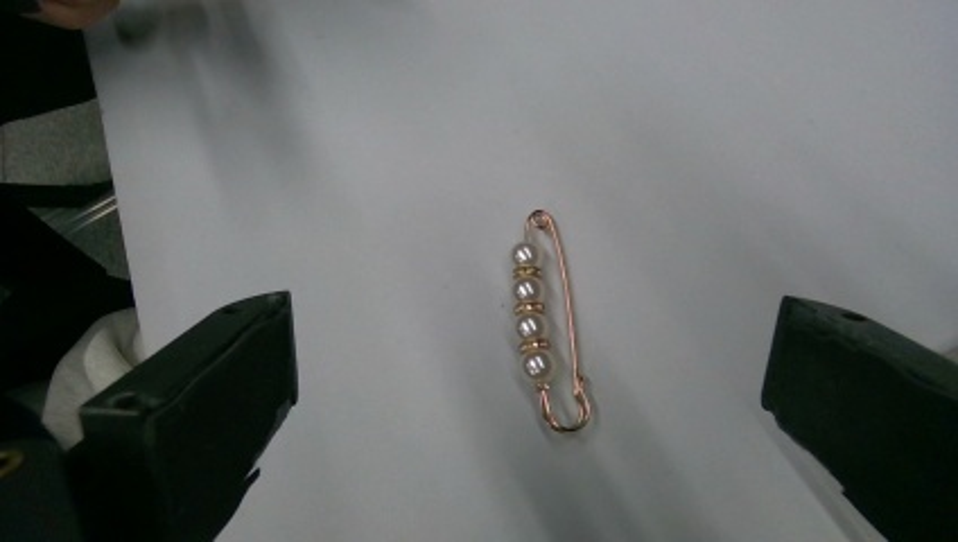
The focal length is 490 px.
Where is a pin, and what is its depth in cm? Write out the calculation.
Location: (541, 222)
Opposite edges: (527, 219), (564, 433)
Size in pixels = sqrt((564 - 527)**2 + (433 - 219)**2) = 217 px
True size ~ 7.5 cm
Depth = focal length * true size / size in pixels = 490 * 7.5 / 217 = 16.9 cm
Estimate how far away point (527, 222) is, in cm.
18.0
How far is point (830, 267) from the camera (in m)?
0.151
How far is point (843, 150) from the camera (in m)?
0.165
